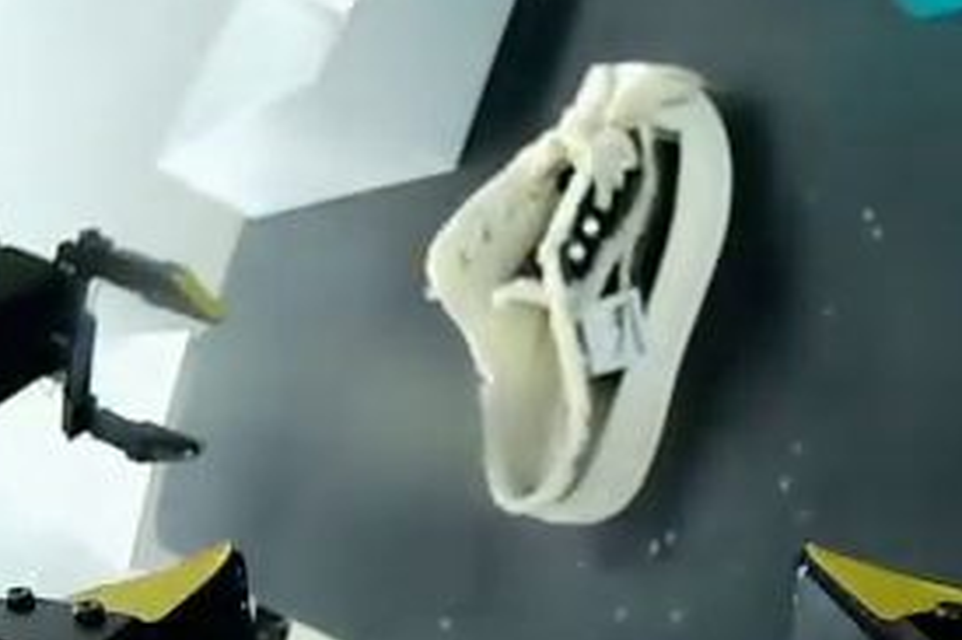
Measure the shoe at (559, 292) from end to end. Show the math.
Real size ≈ 23.8 cm
Opposite edges: (494, 501), (632, 64)
Size in pixels = sqrt((632 - 494)^2 + (501 - 64)^2) = 458 px
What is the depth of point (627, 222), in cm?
35.7
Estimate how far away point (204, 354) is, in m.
0.798
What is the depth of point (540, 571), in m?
0.381
